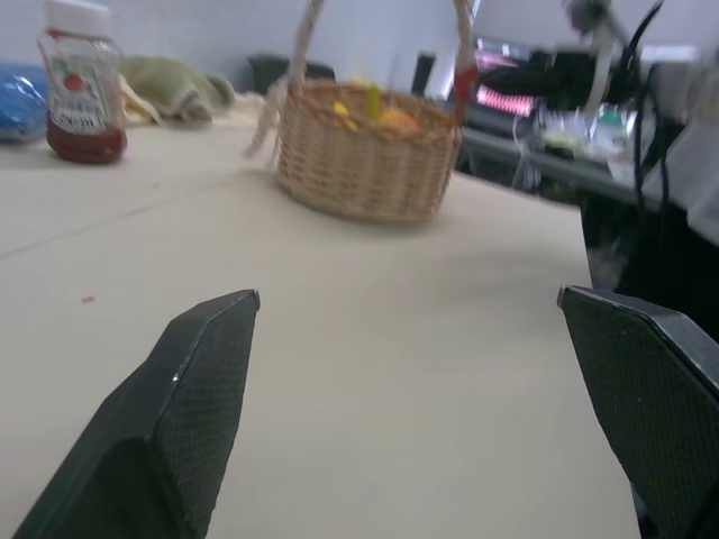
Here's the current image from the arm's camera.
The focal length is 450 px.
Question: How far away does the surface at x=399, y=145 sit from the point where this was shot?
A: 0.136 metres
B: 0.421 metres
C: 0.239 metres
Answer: B

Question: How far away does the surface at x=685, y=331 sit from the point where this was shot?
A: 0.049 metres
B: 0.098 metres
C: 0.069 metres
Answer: C

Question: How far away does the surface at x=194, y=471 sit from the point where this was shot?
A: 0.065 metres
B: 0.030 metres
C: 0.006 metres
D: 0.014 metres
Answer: A

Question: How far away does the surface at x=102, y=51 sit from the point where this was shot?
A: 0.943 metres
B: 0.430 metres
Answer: B

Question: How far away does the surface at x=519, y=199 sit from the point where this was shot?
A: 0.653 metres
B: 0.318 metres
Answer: A

